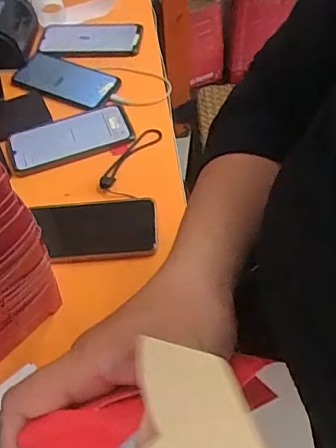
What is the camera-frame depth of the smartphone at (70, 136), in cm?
70.1
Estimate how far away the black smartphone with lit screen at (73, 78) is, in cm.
77.8
